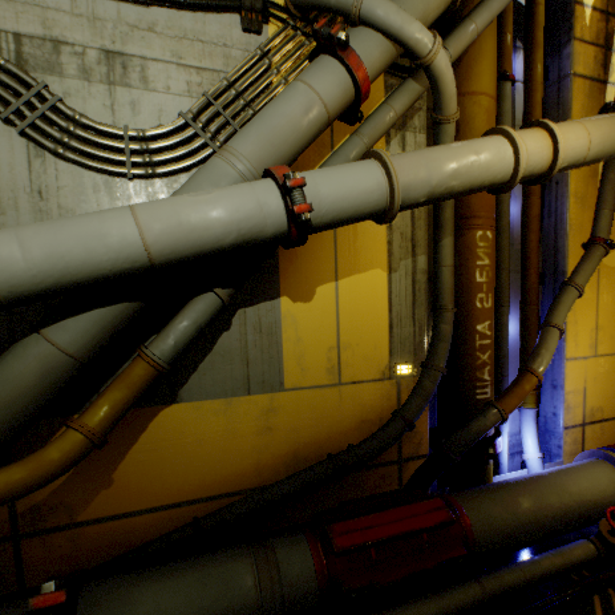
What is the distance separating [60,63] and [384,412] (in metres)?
4.60

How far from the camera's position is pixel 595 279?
6103 millimetres

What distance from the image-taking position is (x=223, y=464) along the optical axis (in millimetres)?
4459

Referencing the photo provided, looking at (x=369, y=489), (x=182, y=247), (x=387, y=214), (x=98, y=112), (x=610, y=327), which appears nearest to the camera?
(x=182, y=247)

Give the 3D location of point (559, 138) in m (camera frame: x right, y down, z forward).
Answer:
(2.54, -1.68, 4.18)

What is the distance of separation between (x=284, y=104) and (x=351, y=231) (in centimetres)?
149

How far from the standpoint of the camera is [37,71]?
406 centimetres

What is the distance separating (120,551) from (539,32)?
800cm

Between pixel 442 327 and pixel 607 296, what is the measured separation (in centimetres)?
329

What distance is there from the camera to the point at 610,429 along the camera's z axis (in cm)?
625

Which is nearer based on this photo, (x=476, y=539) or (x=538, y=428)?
(x=476, y=539)

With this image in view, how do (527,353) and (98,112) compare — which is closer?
(98,112)

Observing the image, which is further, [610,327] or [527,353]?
[610,327]

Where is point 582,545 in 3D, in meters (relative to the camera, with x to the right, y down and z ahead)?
(2.88, 2.49, 3.94)

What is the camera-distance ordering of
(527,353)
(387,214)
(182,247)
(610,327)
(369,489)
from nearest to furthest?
(182,247)
(387,214)
(369,489)
(527,353)
(610,327)

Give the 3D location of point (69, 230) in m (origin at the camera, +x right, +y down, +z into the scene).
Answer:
(-1.52, -0.48, 3.02)

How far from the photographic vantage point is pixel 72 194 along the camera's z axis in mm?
4115

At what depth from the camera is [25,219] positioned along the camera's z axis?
13.2ft

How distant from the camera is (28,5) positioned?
13.3 ft

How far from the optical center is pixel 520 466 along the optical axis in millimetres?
6244

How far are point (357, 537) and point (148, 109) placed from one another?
4.38 meters

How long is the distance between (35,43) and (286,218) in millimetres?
2635

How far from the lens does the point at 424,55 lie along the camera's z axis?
4243 mm
